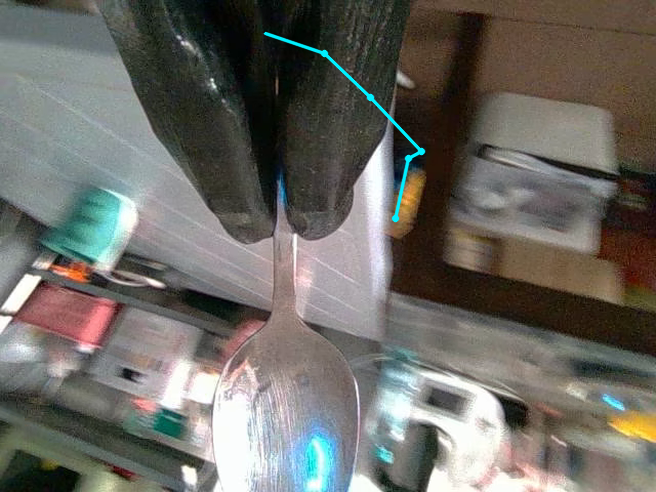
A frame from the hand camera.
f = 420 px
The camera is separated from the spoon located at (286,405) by 114 mm.
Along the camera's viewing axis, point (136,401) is 994 mm out.
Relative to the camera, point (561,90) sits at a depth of 1013 mm.
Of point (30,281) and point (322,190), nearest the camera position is point (322,190).
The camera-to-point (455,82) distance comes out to 841 mm.
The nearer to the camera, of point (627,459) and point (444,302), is point (444,302).
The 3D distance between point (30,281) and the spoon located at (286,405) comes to 1320 mm.
